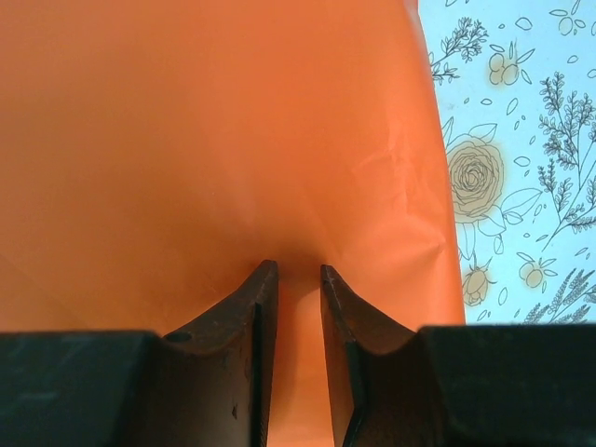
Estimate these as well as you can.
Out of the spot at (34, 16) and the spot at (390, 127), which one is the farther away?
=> The spot at (390, 127)
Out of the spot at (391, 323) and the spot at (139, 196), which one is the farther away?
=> The spot at (139, 196)
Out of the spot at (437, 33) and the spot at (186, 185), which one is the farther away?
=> The spot at (437, 33)
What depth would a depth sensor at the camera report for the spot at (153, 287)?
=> 139 millimetres
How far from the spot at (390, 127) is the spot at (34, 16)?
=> 131 millimetres
